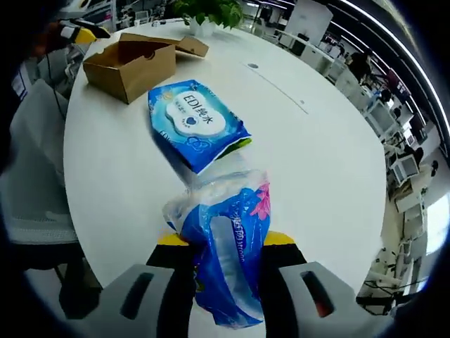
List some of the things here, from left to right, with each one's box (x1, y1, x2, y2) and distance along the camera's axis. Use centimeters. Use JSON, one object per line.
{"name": "white desk", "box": [64, 23, 385, 337], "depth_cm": 27.5}
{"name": "white desk", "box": [276, 30, 335, 75], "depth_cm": 187.0}

